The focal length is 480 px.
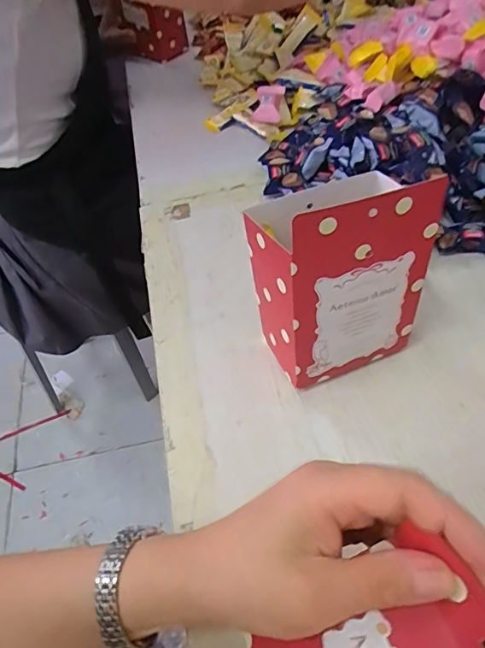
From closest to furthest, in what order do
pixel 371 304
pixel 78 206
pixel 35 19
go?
pixel 371 304, pixel 35 19, pixel 78 206

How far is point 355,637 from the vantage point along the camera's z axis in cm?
19.3

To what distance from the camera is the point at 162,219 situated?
0.508 m

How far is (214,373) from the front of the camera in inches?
15.13

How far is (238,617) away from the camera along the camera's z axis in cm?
20.1

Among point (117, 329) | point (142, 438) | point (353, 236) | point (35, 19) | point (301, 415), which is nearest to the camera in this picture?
point (353, 236)

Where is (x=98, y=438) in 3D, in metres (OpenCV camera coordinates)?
(-0.350, 0.277, 1.170)

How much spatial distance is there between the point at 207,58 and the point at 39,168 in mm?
293

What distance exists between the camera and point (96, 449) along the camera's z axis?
1.150 meters

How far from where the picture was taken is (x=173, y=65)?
0.741m

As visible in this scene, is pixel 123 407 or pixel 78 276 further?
pixel 123 407

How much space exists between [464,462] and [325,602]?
17.9 cm

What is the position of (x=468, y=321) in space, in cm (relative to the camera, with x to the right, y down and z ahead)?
(18.3, -0.2, 38.9)

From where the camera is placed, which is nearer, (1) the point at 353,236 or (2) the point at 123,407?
(1) the point at 353,236

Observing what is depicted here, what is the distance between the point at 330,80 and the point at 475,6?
16.6cm

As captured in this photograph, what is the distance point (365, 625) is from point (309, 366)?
0.578 ft

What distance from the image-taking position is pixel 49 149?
0.681 meters

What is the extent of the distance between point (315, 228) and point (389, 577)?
17.0 cm

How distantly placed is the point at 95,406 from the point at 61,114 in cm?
75.4

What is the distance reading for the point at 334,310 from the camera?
312 mm

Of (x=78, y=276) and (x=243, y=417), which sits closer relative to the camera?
(x=243, y=417)

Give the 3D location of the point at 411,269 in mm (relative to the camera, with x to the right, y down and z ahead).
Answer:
(110, -35, 312)

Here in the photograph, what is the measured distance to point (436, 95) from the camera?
470 millimetres
